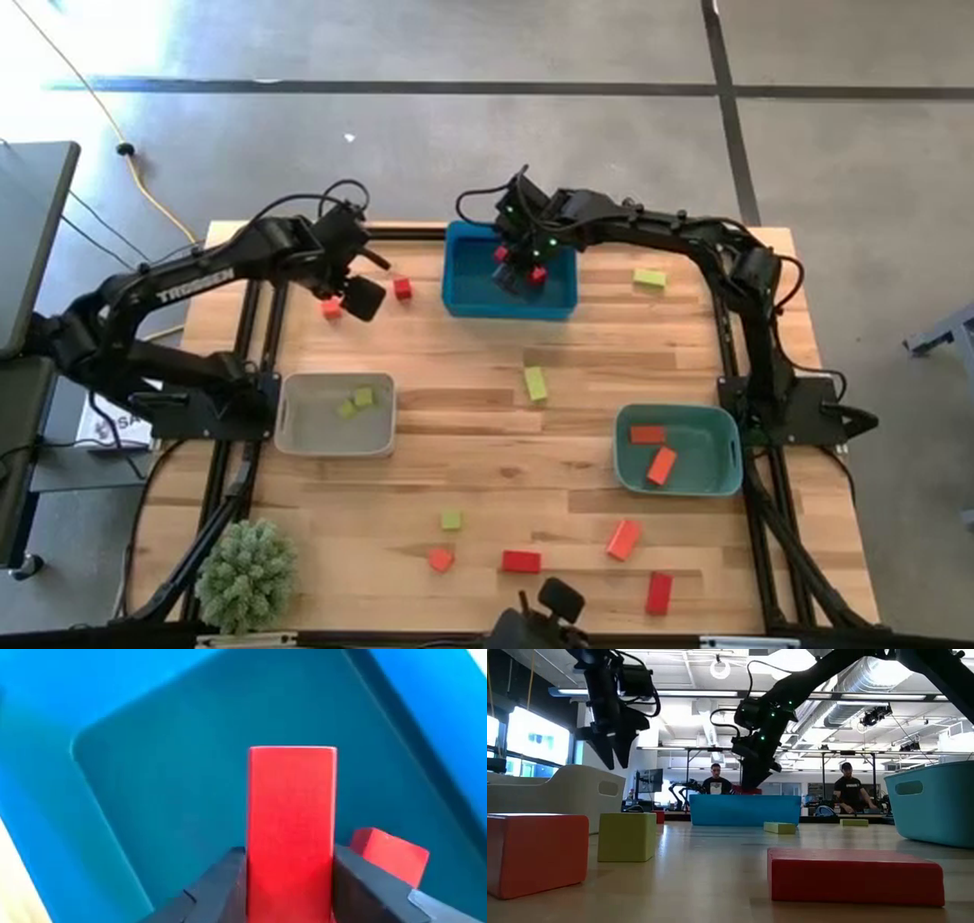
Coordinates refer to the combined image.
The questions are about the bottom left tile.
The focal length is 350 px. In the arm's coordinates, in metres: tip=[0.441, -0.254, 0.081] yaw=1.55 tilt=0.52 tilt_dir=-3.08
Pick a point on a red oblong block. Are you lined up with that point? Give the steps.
Red oblong block: at (292, 842)
Going straight down, the gripper lands at: (289, 859)
Gap right in the picture ≈ 0.000 m
Gap up in the picture ≈ 0.004 m
Picture right, in the arm's axes = (cos(yaw), sin(yaw)) = (cos(1.55), sin(1.55)) = (0.021, 1.000)
Picture up, in the arm's axes = (-sin(yaw), cos(yaw)) = (-1.000, 0.021)
Move = gap right × picture right + gap up × picture up = 0.000 × (0.021, 1.000) + 0.004 × (-1.000, 0.021) = (-0.004, 0.000) m
Target = tip + move = (0.441, -0.254) + (-0.004, 0.000) = (0.437, -0.254) m
Length of the move = √((-0.004)² + 0.000²) = 0.004 m
Lined up (within 0.02 m)? 0.004 < 0.02, so yes
